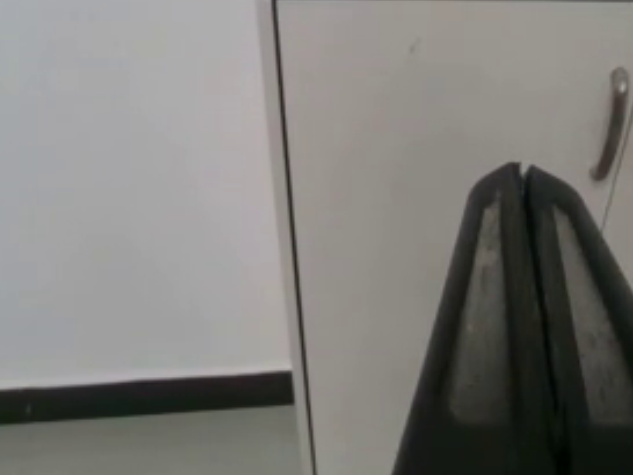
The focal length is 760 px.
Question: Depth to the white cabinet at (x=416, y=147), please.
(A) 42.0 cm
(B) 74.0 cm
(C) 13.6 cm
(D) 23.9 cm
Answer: A

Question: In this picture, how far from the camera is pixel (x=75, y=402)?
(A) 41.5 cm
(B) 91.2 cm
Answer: B

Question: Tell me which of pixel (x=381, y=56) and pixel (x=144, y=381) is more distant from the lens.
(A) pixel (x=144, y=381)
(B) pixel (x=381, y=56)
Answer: A

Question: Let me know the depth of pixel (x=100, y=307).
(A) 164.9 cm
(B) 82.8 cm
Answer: B

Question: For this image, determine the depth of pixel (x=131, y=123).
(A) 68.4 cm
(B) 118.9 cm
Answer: A

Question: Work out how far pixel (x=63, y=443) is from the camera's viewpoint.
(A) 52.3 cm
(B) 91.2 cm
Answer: B

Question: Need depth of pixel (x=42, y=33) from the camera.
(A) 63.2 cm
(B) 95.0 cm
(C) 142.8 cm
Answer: A

